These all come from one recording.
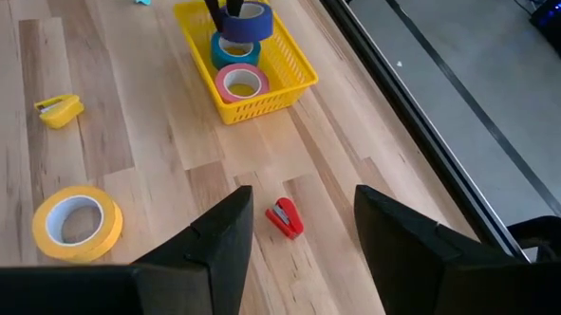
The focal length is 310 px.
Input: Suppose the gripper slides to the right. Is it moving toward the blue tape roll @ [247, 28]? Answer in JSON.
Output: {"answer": false}
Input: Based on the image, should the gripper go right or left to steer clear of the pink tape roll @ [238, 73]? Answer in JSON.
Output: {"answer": "right"}
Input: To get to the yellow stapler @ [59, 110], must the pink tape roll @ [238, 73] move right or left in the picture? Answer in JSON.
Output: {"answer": "left"}
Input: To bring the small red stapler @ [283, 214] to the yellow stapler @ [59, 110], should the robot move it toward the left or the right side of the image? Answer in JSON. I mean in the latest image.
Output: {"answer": "left"}
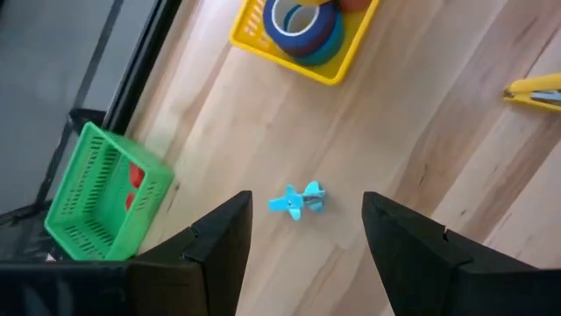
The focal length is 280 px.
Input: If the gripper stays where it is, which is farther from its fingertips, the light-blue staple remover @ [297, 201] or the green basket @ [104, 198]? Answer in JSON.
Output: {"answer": "green basket"}
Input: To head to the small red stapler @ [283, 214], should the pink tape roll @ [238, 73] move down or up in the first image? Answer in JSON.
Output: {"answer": "down"}
